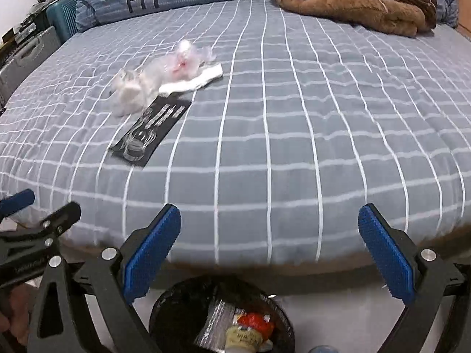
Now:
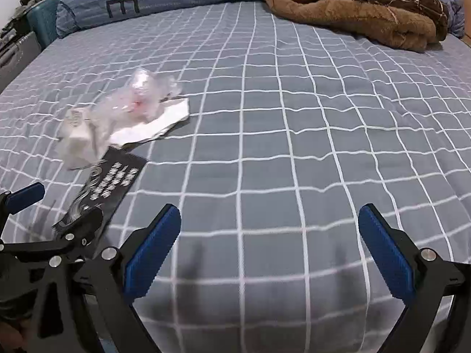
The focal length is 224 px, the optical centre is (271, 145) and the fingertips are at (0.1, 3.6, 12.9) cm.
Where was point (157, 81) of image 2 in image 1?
[196, 50]
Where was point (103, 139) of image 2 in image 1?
[150, 92]
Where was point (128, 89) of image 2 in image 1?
[173, 55]
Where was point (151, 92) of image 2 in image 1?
[193, 56]
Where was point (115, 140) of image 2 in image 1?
[163, 89]
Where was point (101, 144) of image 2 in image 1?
[149, 95]
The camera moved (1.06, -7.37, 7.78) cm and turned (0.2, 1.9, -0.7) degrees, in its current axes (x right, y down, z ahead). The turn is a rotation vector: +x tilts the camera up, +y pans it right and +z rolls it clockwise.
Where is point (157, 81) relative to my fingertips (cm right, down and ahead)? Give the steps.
Same point in image 1: (196, 50)
Lens distortion: too large to triangulate
Depth by eye ~ 23.4 cm
Right of the camera ~ -13.7 cm
Down from the camera ~ -7.6 cm
From the fingertips = (right, down, depth) - fingertips = (-13.7, -7.6, 23.4) - (0.1, 3.6, 12.9) = (-13.8, -11.2, 10.5) cm
Is that point where the fingertips would close? no
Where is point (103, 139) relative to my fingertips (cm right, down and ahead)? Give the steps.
Same point in image 1: (150, 92)
Lens distortion: too large to triangulate
Depth by eye ~ 20.6 cm
Right of the camera ~ -19.6 cm
Down from the camera ~ -0.7 cm
From the fingertips = (right, down, depth) - fingertips = (-19.6, -0.7, 20.6) - (0.1, 3.6, 12.9) = (-19.7, -4.3, 7.7) cm
Is that point where the fingertips would close? no
